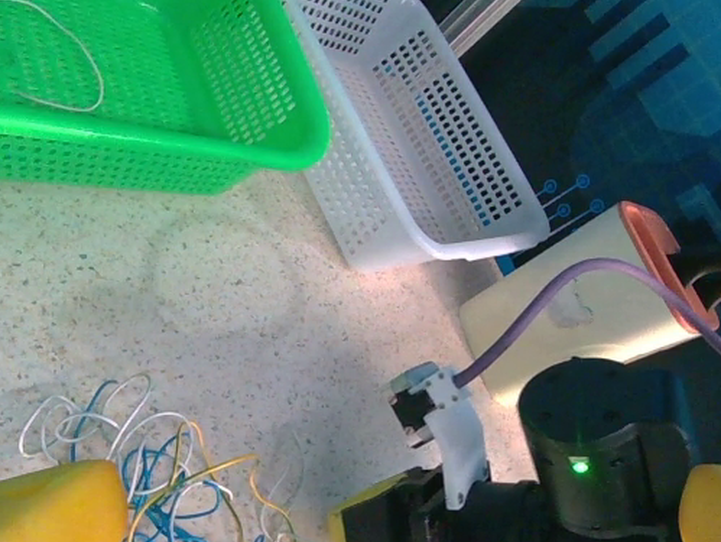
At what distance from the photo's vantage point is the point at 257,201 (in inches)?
19.13

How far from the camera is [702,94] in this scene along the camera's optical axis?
0.606m

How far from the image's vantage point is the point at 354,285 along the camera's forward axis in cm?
51.5

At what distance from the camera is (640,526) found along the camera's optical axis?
23.0 centimetres

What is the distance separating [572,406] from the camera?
23.6cm

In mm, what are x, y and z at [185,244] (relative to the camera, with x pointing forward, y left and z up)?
(414, 126, 18)

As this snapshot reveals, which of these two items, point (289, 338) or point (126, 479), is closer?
point (126, 479)

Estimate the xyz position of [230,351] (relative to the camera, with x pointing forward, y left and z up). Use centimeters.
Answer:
(39.3, 9.0, -5.6)

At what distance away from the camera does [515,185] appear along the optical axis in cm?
62.7

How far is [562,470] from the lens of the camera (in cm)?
22.7

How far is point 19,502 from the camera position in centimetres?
7.7

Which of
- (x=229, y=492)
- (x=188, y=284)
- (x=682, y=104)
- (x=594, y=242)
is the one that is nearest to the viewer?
(x=229, y=492)

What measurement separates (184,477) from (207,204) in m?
0.210

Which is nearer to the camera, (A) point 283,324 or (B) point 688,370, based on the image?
(A) point 283,324

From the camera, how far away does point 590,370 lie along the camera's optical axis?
25.5cm

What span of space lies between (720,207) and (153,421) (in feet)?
1.997

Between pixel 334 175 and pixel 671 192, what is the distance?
1.345 feet

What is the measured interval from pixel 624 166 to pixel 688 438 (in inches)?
20.94

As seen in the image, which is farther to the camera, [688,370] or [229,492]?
[688,370]

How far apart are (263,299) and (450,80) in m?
0.382

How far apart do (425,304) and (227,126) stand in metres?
0.253

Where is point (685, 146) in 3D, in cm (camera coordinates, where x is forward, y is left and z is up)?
(62.2, -37.1, 14.2)

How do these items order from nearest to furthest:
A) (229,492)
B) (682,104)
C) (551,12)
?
1. (229,492)
2. (682,104)
3. (551,12)
